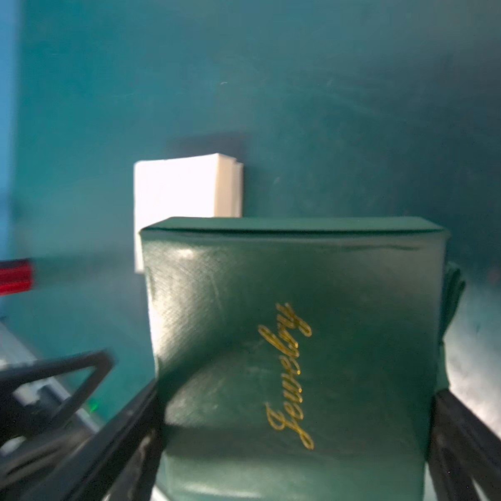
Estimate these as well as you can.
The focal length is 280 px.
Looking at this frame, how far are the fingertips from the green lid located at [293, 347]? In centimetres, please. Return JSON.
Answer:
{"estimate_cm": 3.1}
